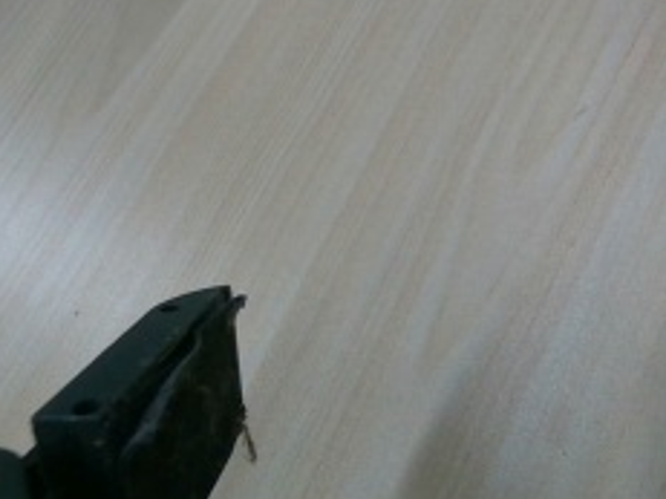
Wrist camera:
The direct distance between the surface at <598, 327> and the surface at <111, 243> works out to 158 mm.
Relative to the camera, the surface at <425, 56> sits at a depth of 179 mm.
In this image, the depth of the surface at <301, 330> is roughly 160 mm.
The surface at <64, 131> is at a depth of 262 mm.
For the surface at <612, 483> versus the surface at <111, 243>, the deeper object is the surface at <111, 243>.
